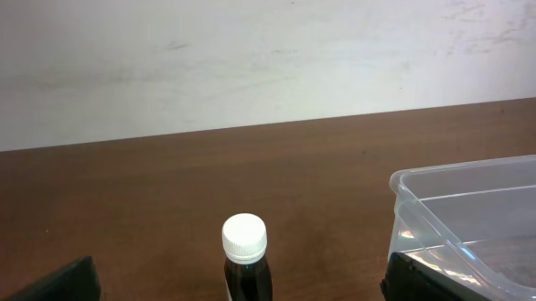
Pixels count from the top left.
Operator: Looking down the gripper's axis, how far ahead of the tips is the container near (466,209)? Use a full sentence.
Robot: To be level with the container near (466,209), the gripper must still advance 17.9 cm.
Operator: Quick one: fingertip distance to the white cap? Use a full sentence.
Robot: The white cap sits 10.5 cm from the gripper's fingertips.
Operator: side-to-side offset of the container near (466,209) from fingertips
Use a full sentence.
Robot: Seen from the wrist camera, the container near (466,209) is offset from the fingertips by 22.6 cm right.
